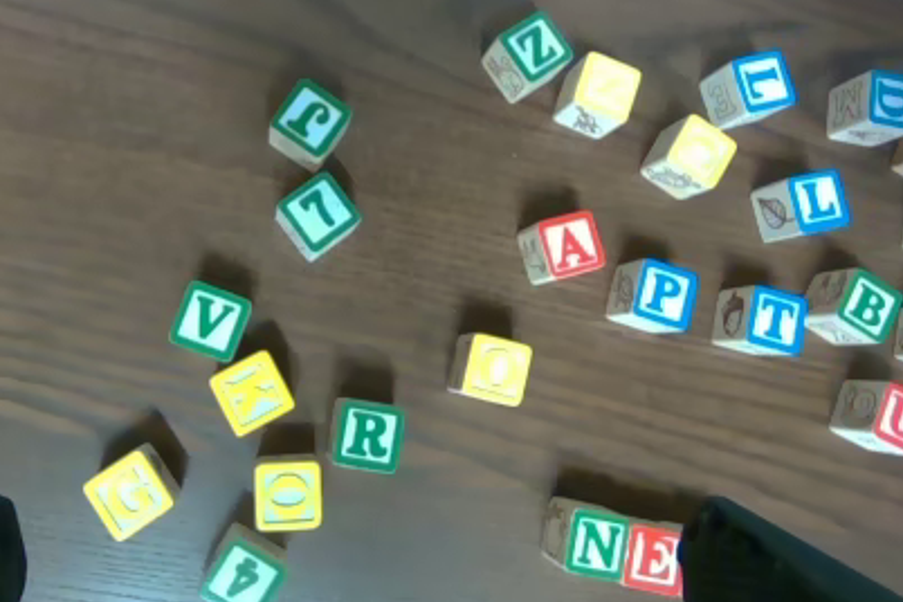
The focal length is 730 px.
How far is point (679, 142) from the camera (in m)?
0.373
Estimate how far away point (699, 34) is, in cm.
41.5
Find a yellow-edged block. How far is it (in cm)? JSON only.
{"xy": [129, 493], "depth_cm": 32.4}
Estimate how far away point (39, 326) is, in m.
0.355
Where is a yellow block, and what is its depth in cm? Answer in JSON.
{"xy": [248, 385], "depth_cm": 33.4}
